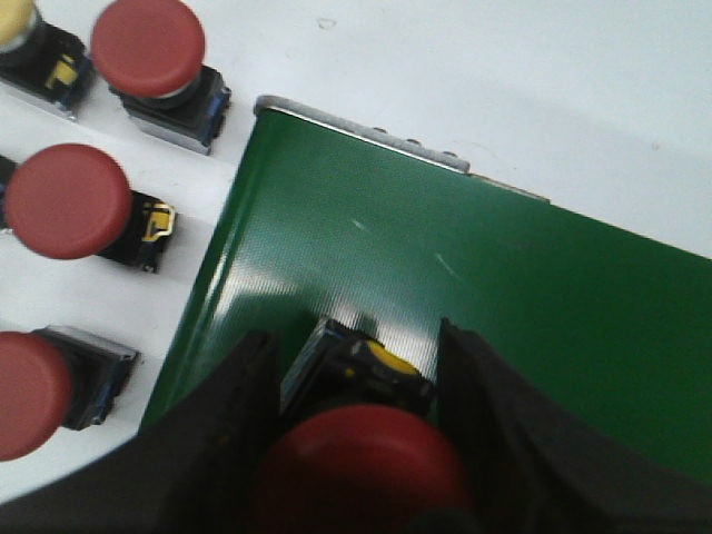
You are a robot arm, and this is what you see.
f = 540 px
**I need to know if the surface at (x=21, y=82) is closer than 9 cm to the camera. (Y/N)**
N.

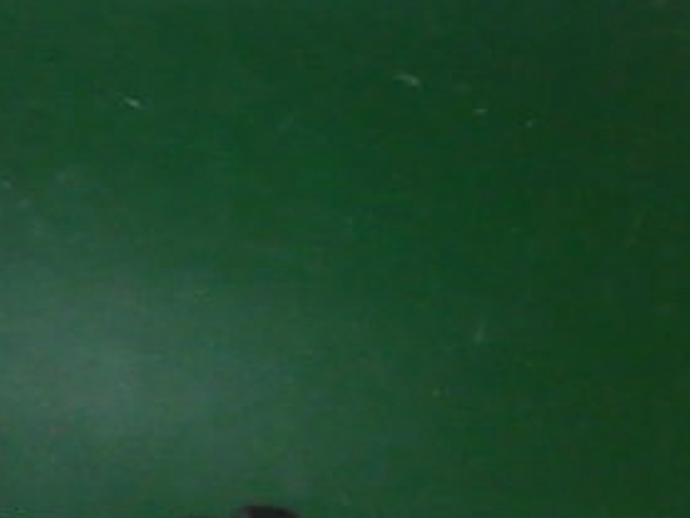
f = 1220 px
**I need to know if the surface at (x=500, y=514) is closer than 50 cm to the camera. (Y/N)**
Y.

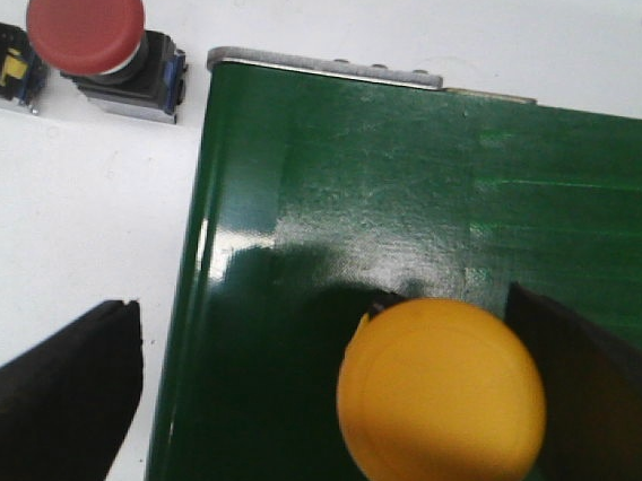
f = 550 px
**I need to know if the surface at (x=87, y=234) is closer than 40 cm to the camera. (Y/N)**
Y.

